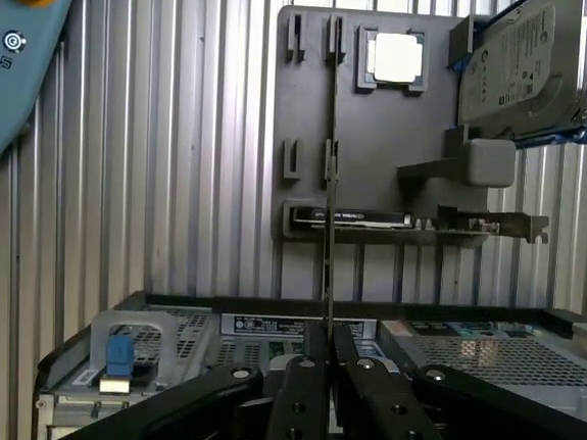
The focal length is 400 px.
1. I'm wondering how far the processor chip at (x=394, y=57) is from the teach pendant at (x=8, y=59).
a: 59.4 cm b: 32.1 cm
b
2. Distance from camera to the teach pendant at (x=8, y=59): does it exceed 20 cm?
a: No b: Yes
b
3. Checking: how far is the holder plate at (x=396, y=141) from my camera right now?
a: 37.6 cm b: 73.9 cm
a
